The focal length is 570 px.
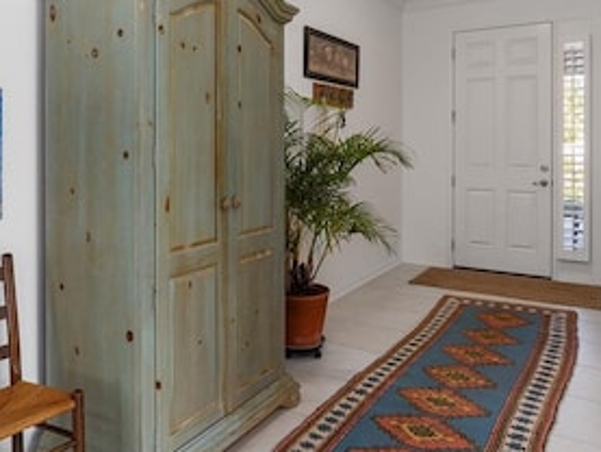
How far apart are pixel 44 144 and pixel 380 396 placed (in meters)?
1.97

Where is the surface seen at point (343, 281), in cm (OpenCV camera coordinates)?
(34, 41, 473)

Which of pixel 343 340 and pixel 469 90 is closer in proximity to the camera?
pixel 343 340

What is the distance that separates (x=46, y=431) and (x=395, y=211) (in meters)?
4.06

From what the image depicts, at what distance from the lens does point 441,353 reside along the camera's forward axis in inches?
139

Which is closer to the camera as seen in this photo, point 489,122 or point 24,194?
point 24,194

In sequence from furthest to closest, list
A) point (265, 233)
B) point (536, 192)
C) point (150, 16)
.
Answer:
point (536, 192) → point (265, 233) → point (150, 16)

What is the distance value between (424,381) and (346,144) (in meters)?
1.35

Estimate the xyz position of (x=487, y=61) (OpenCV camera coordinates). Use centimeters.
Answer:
(176, -157, 534)

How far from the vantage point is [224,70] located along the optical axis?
218cm

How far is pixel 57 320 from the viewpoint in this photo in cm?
219

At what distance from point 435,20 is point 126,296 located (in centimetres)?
460

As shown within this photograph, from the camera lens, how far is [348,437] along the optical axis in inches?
103

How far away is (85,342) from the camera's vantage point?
6.96ft

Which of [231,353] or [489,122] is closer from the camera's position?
[231,353]

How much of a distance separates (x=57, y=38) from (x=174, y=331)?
1.17 m

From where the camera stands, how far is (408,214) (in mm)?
5887

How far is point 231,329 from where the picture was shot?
2399 millimetres

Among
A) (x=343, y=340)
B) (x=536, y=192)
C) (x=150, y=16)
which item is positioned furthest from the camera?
(x=536, y=192)

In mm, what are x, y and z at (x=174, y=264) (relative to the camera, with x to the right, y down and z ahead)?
(-454, 124, 2059)

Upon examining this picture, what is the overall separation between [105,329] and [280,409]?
1.10 m

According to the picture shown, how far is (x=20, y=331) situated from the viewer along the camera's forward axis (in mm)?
2205

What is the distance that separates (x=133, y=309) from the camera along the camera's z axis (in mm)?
1978
